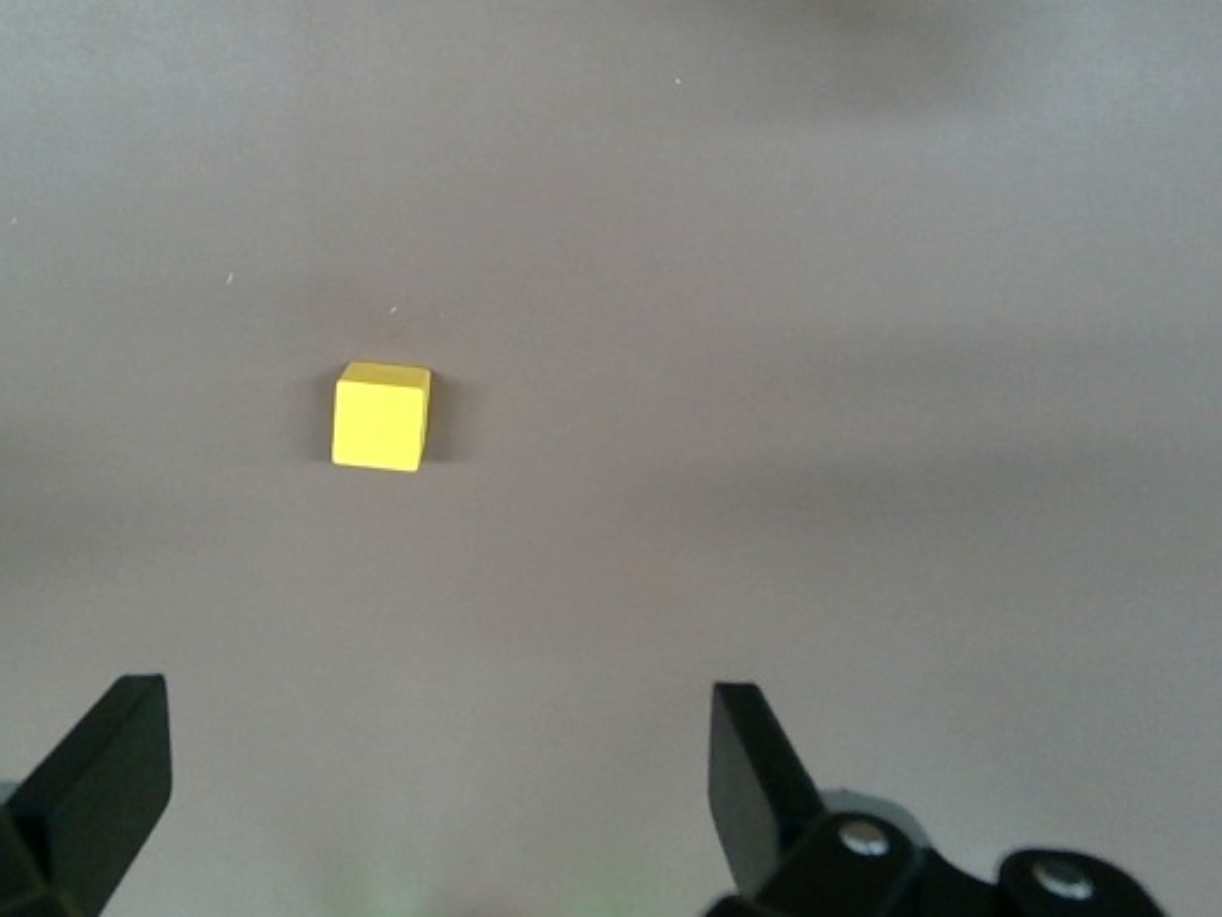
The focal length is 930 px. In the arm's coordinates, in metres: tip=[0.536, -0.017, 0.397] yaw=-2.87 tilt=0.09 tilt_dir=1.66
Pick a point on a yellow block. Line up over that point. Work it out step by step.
Yellow block: at (380, 414)
Going straight down, the gripper lands at: (495, 330)
Gap right in the image ≈ -0.065 m
Gap up in the image ≈ -0.040 m
Image right, in the arm's axes = (cos(yaw), sin(yaw)) = (cos(-2.87), sin(-2.87)) = (-0.963, -0.268)
Image up, in the arm's axes = (-sin(yaw), cos(yaw)) = (0.268, -0.963)
Move = gap right × image right + gap up × image up = -0.065 × (-0.963, -0.268) + (-0.040) × (0.268, -0.963) = (0.052, 0.056) m
Target = tip + move = (0.536, -0.017) + (0.052, 0.056) = (0.588, 0.039) m
Length of the move = √(0.052² + 0.056²) = 0.076 m
Lined up to begin with (within 0.02 m)? 0.076 ≥ 0.02, so no
